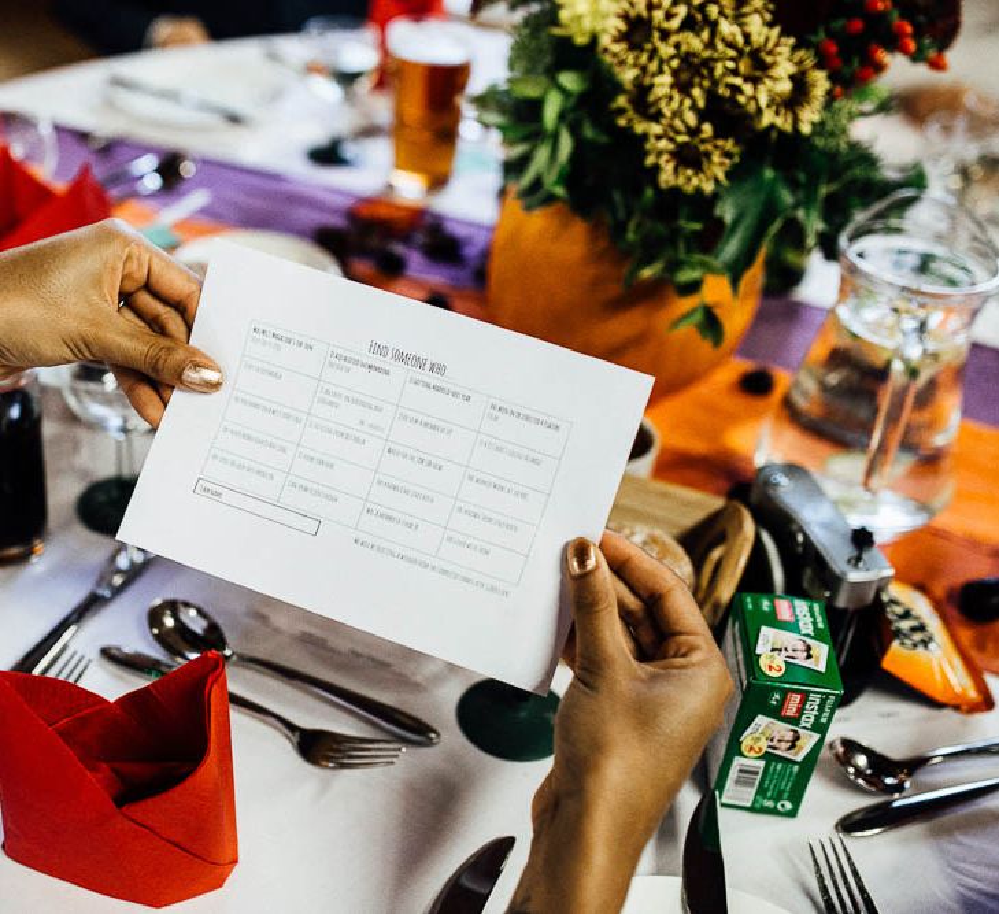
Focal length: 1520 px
The green film box near column 774, row 703 has a depth from the camera of 748 mm.
From the lens, the silver spoon near column 210, row 636 is about 843 mm away.
The dinner fork near column 298, row 733 is at a depth of 793 mm.
The depth of the spot at column 107, row 258 is 812 mm.
The green film box near column 774, row 703 lies at a distance from the dinner fork near column 298, row 733 of about 246 mm.
